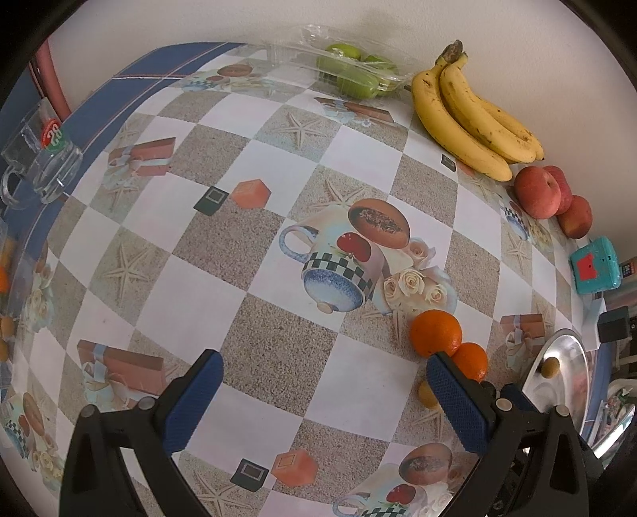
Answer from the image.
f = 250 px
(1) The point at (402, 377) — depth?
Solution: The depth is 15.5 centimetres.
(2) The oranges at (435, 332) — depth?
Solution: The depth is 13.8 centimetres.
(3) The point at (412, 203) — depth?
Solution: The depth is 19.4 centimetres.
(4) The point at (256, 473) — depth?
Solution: The depth is 11.9 centimetres.
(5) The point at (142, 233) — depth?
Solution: The depth is 15.1 centimetres.
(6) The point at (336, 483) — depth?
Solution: The depth is 12.5 centimetres.
